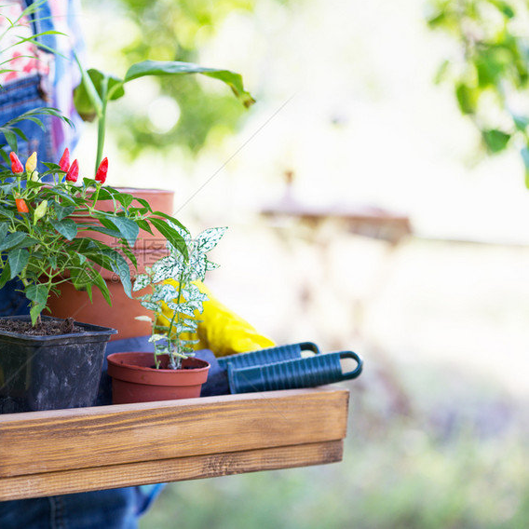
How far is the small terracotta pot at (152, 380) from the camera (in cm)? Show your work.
Endpoints: (107, 373), (209, 368)
Real span ≈ 8.4 cm
Apparent span = √((209 - 107)² + (373 - 368)²) = 102 px
Focal length ≈ 2330 px
Distance = focal length · real span / apparent span = 2330 · 8.4 / 102 = 191.9 cm
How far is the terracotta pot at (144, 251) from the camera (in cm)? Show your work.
Endpoints: (142, 188), (111, 340)
Real span ≈ 13.3 cm
Apparent span = √((142 - 111)² + (340 - 188)²) = 155 px
Distance = focal length · real span / apparent span = 2330 · 13.3 / 155 = 199.9 cm
